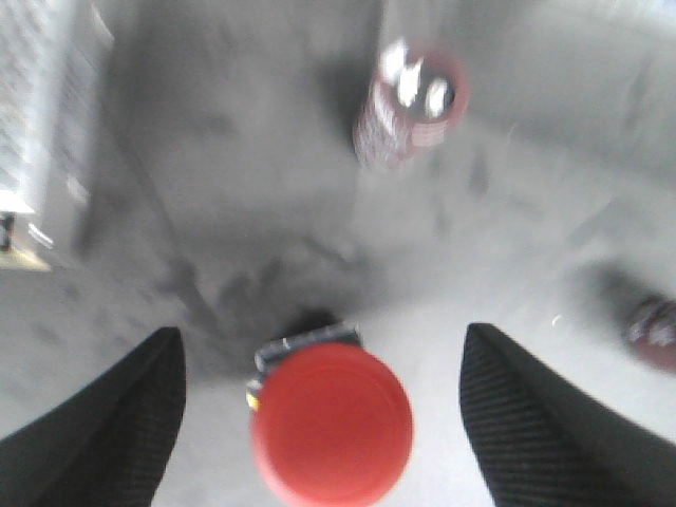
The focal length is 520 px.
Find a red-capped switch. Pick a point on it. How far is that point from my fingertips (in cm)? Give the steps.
Where the fingertips would meet: at (327, 360), depth ≈ 12.0 cm
Red-capped switch: at (330, 433), depth ≈ 12.9 cm
Forward = object depth − fingertip depth = 12.9 − 12.0 = 0.9 cm
Right of the fingertips ≈ 0.1 cm
Down from the fingertips ≈ 2.0 cm
Straight-line distance = √(forward² + right² + down²) = √(0.9² + 0.1² + 2.0²) = 2.2 cm
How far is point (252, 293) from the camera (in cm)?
20.7
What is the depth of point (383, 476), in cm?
12.7
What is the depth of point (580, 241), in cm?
21.9
